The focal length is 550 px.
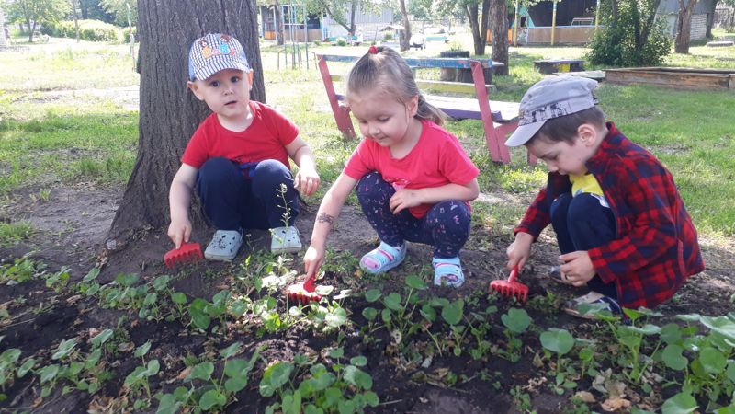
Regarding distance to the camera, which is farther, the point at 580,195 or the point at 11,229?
the point at 11,229

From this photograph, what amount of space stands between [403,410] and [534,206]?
1114 millimetres

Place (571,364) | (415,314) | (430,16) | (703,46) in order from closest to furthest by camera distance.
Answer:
(571,364), (415,314), (703,46), (430,16)

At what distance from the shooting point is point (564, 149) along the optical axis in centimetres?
203

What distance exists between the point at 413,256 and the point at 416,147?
0.64m

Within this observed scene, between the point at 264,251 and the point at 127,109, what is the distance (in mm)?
6632

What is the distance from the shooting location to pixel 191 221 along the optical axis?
311 cm

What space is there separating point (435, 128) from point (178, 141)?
59.9 inches

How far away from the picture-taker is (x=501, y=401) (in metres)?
1.74

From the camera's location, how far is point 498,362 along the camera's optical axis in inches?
75.0

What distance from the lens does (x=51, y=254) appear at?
10.0 feet

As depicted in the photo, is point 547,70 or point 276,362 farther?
point 547,70

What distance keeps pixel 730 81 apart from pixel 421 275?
31.0 feet

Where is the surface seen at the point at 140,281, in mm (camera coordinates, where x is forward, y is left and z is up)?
(2701, 1114, -367)

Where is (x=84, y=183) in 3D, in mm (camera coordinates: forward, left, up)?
(4320, 2222, 184)

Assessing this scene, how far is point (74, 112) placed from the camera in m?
7.88

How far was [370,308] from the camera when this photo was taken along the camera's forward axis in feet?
6.84

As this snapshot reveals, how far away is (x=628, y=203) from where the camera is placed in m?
1.95

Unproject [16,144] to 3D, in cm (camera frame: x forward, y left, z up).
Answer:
(563, 359, 63)

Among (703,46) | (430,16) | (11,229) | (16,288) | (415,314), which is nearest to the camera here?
(415,314)

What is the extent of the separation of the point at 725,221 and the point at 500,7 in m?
10.1

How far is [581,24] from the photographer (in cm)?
2772

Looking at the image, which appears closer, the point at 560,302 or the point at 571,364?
the point at 571,364
